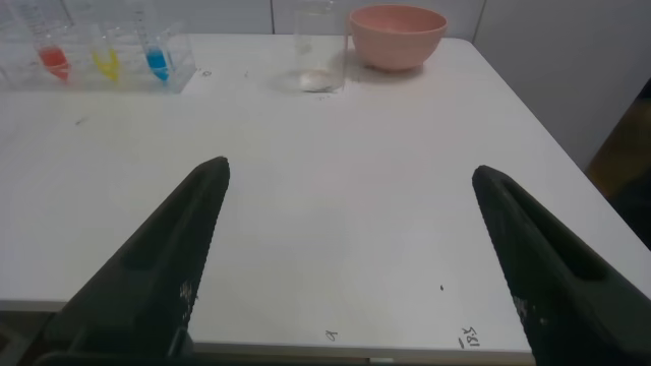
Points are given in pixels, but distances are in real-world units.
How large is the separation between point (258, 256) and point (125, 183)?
0.170 m

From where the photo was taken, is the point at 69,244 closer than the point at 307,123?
Yes

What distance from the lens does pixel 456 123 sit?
0.419 m

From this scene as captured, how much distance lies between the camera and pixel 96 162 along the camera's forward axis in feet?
1.159

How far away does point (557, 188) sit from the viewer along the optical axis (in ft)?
1.088

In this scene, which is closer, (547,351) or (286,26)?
(547,351)

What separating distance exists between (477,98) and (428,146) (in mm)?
157

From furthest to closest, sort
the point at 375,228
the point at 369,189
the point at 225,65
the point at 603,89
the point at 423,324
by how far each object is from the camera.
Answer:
1. the point at 603,89
2. the point at 225,65
3. the point at 369,189
4. the point at 375,228
5. the point at 423,324

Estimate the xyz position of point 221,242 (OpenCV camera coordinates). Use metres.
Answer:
(-0.085, 0.047, 0.275)

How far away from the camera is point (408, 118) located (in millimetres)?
425

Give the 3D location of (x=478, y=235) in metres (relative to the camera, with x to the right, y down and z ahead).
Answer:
(0.134, 0.042, 0.284)

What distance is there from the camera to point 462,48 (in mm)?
611

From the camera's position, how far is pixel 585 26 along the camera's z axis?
0.645 m

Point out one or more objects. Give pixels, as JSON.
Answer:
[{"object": "beaker", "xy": [320, 50]}]

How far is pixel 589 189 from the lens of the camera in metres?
0.331

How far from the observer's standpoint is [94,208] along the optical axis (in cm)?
30.2

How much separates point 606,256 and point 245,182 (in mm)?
325

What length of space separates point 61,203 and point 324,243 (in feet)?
0.826
